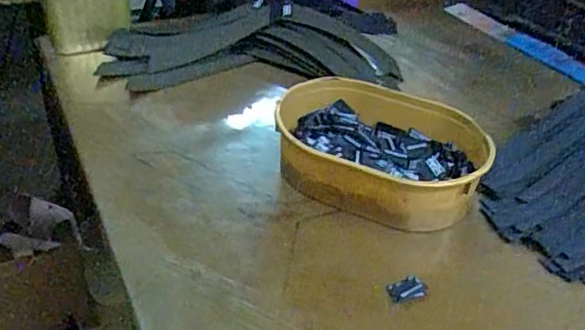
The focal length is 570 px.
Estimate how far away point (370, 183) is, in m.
0.48
